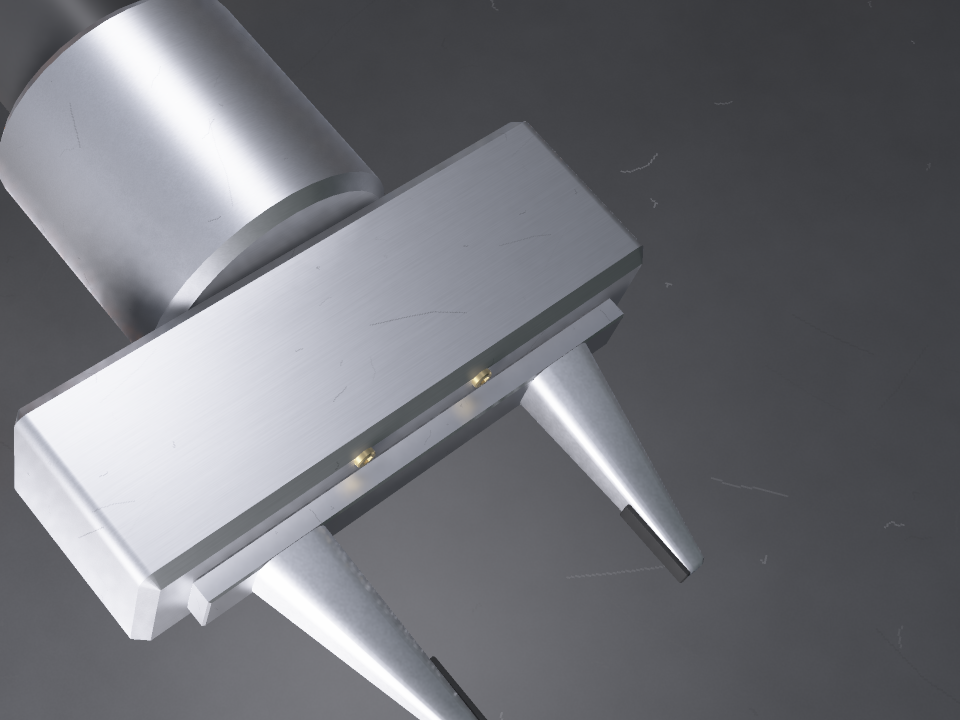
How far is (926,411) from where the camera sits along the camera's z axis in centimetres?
63.3

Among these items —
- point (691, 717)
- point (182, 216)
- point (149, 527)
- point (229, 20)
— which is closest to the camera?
point (149, 527)

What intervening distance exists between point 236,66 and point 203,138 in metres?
0.023

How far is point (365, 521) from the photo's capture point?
0.608m

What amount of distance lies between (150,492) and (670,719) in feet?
0.979

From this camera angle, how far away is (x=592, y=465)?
372 millimetres

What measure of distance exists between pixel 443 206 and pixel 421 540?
251mm

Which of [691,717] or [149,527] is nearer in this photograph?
[149,527]

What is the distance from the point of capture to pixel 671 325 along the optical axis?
25.60 inches

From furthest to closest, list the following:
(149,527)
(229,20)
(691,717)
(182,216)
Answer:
(691,717)
(229,20)
(182,216)
(149,527)

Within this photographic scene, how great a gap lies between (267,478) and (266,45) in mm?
418

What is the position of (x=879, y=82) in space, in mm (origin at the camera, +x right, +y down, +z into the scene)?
(174, -121, 710)

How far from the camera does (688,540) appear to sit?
1.202ft

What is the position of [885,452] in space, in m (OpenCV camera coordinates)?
(0.155, 0.035, 0.625)

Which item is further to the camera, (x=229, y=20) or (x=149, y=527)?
(x=229, y=20)

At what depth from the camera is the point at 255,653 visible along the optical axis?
583mm

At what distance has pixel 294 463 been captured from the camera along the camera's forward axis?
0.336m

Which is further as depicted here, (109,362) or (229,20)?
(229,20)

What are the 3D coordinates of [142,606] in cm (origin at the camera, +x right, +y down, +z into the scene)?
(-6.8, 4.9, 32.7)

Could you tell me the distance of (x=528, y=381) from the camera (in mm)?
372

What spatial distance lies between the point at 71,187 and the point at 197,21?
0.156 ft

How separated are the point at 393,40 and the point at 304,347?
0.393m

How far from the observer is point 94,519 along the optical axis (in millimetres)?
321
